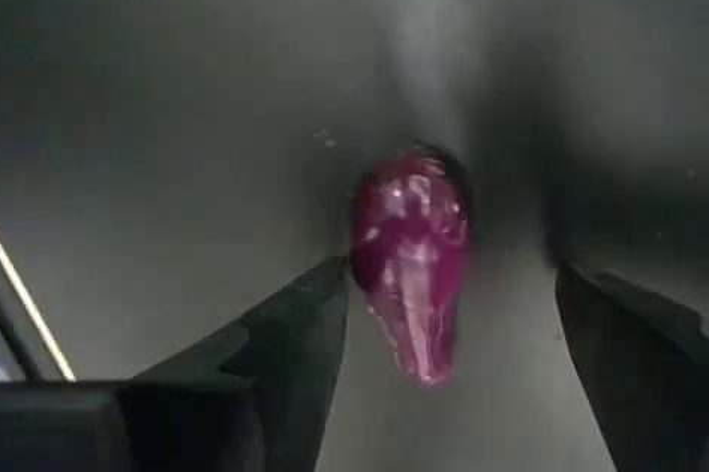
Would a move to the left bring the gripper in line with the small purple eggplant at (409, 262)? yes
